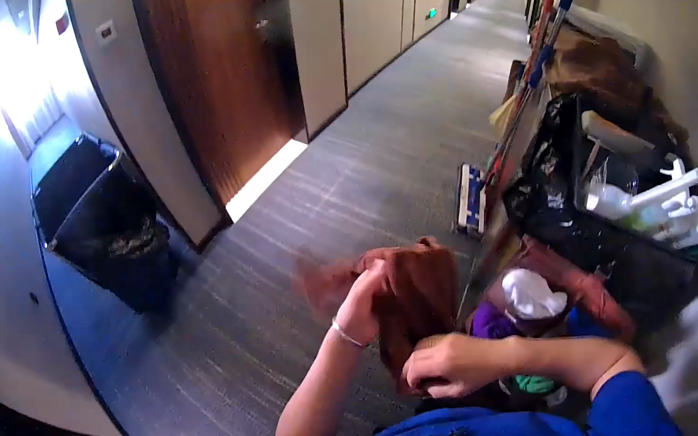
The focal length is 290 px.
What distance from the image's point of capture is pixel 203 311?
137.0 cm

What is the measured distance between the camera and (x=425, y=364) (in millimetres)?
295

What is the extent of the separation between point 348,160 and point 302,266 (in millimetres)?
834

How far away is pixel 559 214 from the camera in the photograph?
1.289 ft

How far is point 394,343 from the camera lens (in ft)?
1.151

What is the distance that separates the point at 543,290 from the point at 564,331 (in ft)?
0.374

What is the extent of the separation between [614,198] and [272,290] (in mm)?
1443

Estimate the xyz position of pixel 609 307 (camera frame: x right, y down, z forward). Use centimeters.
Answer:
(53.2, 20.6, 39.7)

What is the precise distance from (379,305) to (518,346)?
185 mm

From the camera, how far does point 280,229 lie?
64.88 inches

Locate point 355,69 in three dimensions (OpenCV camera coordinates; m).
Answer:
(0.043, -1.276, 2.268)

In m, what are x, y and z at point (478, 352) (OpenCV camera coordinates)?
(0.143, 0.156, 0.278)

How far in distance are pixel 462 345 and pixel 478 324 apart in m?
0.427

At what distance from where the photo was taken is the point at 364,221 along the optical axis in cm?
166.7

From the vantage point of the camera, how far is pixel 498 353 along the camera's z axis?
27.3 centimetres

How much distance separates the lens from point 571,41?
510mm

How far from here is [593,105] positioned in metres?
0.383
